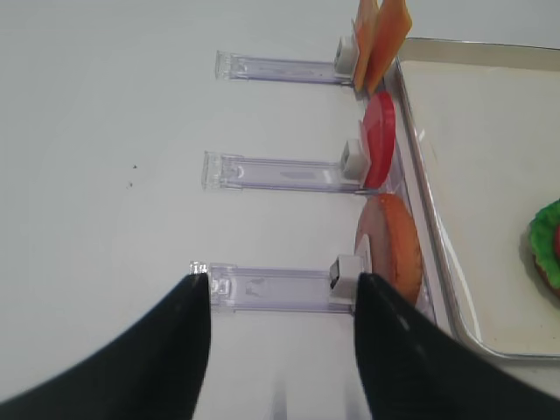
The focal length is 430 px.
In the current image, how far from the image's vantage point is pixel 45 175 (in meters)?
0.376

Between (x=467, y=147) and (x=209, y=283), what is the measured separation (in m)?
0.288

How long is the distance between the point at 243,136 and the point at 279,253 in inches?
5.21

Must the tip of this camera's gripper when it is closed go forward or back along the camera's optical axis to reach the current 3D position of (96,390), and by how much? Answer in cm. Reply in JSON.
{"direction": "back", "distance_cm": 5.6}

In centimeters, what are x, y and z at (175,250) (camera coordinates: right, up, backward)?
(-8.5, -4.8, -34.4)

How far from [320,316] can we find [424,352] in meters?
0.252

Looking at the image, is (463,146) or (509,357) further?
(463,146)

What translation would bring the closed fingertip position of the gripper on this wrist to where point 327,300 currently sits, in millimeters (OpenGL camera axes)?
(35, -56, -208)

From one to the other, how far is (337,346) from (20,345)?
218 mm

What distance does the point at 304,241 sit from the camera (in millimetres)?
359

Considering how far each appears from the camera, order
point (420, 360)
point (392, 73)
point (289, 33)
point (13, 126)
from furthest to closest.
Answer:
point (289, 33)
point (392, 73)
point (13, 126)
point (420, 360)

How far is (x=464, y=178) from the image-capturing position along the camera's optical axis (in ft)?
1.348

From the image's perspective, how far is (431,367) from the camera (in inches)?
2.86

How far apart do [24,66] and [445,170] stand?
1.459 feet

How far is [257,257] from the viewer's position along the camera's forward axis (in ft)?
1.137

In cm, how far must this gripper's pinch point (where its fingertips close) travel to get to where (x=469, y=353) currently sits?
5.4

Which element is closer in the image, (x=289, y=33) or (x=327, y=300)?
(x=327, y=300)

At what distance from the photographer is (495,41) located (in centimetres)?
53.6

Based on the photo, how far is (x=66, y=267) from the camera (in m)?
0.329

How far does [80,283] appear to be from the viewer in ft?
1.057

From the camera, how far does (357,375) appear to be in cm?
29.9

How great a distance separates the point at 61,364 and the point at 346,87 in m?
0.367

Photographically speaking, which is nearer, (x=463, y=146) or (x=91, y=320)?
(x=91, y=320)

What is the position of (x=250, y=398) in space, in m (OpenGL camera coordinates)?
(-0.020, -0.138, -0.286)

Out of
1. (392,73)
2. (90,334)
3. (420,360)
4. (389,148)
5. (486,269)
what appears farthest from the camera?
(392,73)

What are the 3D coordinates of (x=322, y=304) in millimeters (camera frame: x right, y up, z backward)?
(32, -87, -327)

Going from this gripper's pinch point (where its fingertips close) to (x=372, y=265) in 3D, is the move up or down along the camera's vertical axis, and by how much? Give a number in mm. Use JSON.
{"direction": "down", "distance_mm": 22}
